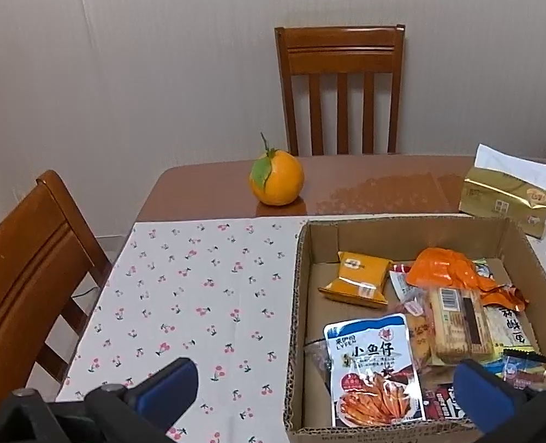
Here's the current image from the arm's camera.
Work out how far point column 109, row 34 is from the camera's viewpoint. I need it in cm. Format: JSON Answer: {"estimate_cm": 119.8}
Need the farther of point column 59, row 16 and point column 158, row 367 from the camera. Format: JSON Answer: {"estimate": "point column 59, row 16"}
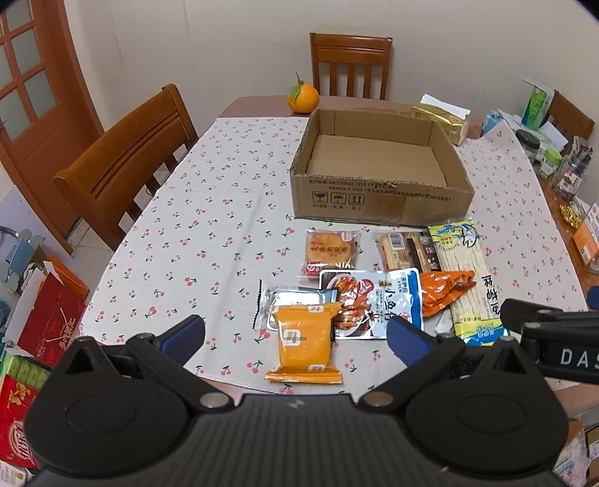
Work out how far point column 129, row 54 is from the camera's viewpoint. I need it in cm. Format: JSON Answer: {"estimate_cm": 113.7}
Need the farther of point column 368, row 372 and point column 288, row 63 from the camera. Format: JSON Answer: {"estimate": "point column 288, row 63"}
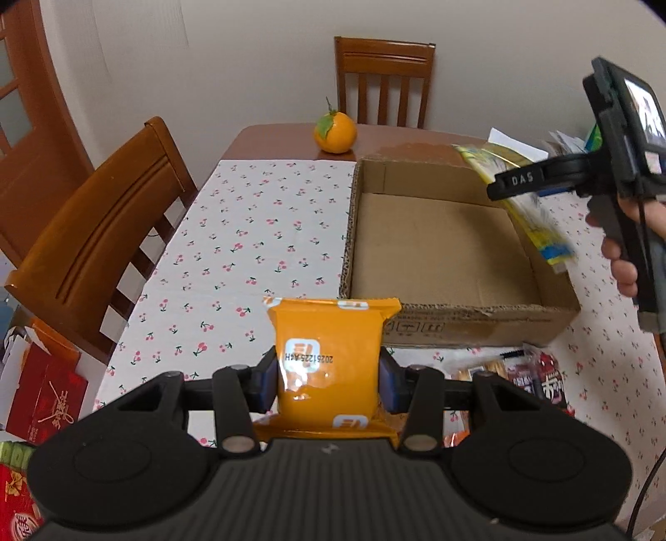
Work out how far point column 318, row 418 is from the camera's viewpoint. I need it in cm. Format: JSON Answer: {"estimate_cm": 12.1}
Need the farther of point column 290, row 238 and point column 316, row 433 from the camera. Format: JSON Answer: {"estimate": "point column 290, row 238"}
